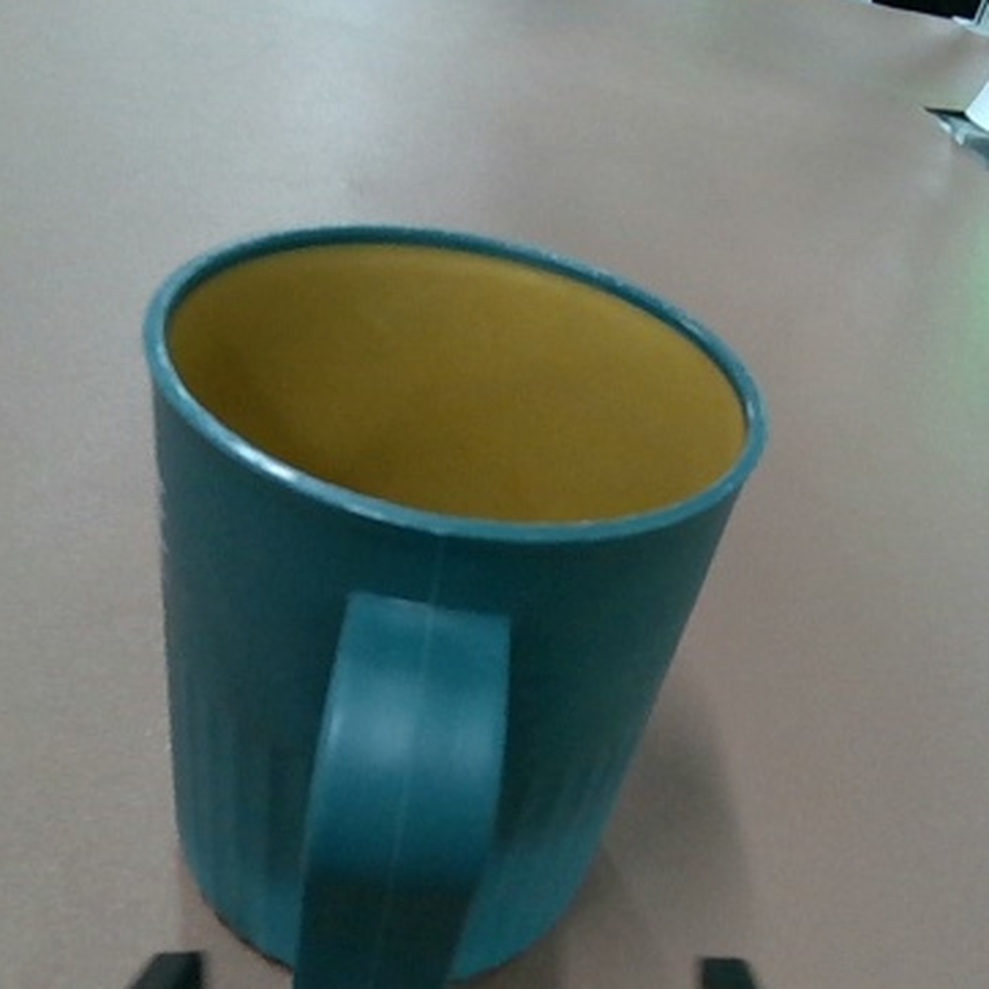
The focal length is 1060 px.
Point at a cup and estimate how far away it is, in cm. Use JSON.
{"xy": [453, 459], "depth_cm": 18.2}
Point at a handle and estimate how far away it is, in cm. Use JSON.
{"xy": [412, 742], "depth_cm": 10.1}
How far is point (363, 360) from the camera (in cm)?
16.9
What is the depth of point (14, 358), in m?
0.288
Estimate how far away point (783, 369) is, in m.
0.383
